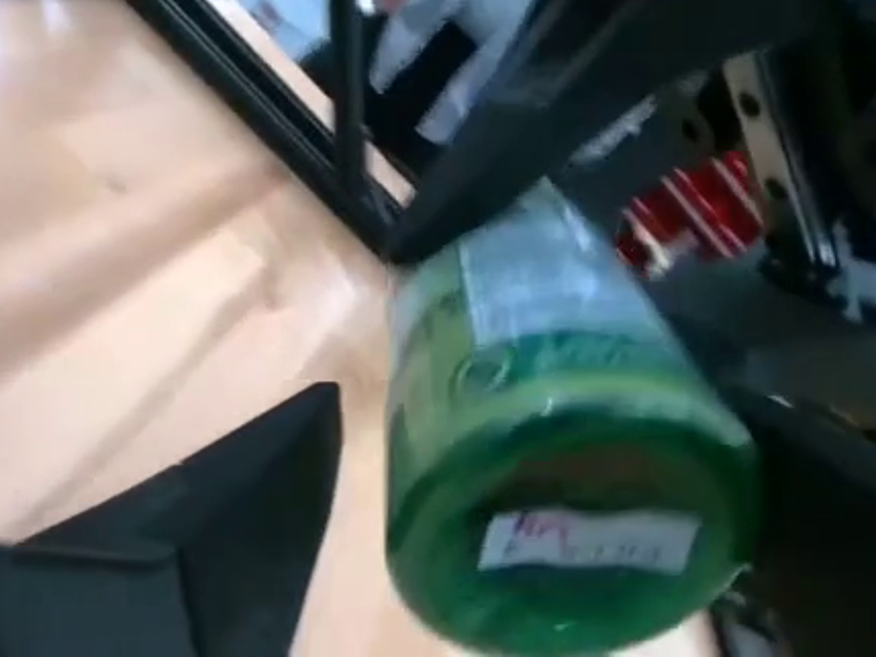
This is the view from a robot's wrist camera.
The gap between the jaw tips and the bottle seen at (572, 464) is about 3.3 cm.
